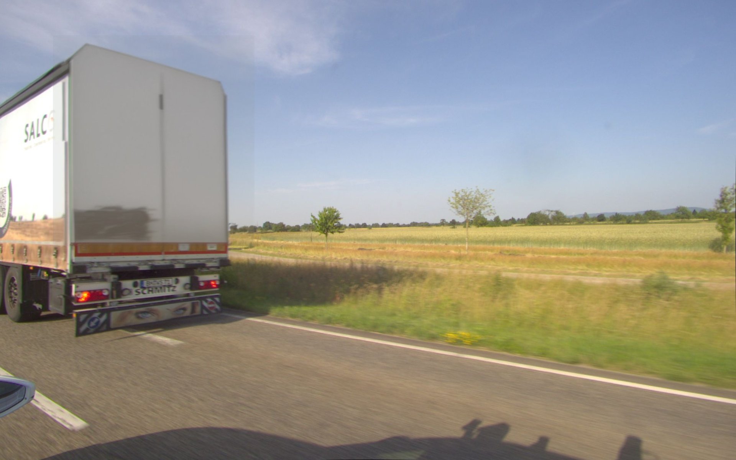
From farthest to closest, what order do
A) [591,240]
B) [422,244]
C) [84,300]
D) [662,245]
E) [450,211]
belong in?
[422,244]
[591,240]
[662,245]
[450,211]
[84,300]

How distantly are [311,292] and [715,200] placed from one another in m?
29.4

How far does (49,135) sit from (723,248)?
38.9m

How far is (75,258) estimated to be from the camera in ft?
17.0

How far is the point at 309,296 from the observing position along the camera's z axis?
9718 millimetres

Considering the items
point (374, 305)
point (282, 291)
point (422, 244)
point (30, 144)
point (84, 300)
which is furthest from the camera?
point (422, 244)

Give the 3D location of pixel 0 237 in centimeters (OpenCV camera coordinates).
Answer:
(-698, 0, 715)

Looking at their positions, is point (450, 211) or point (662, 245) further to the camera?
point (662, 245)

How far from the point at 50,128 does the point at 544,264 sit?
21175 millimetres

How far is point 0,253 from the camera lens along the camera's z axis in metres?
7.11

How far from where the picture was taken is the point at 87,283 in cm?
546

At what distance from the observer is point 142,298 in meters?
6.04

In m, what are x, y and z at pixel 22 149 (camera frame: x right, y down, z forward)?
(-6.07, -1.48, 6.59)

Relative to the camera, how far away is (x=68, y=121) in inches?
211

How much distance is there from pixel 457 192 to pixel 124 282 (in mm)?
19886

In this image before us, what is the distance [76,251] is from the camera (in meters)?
5.38

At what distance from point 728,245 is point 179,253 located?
1289 inches

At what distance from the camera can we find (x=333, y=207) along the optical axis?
1410 inches

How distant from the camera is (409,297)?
28.9ft

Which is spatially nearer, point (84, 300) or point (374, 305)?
point (84, 300)

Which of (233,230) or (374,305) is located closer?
(233,230)

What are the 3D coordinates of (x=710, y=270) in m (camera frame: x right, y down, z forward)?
(15.18, 1.43, 16.69)

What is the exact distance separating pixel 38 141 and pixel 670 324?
11106mm
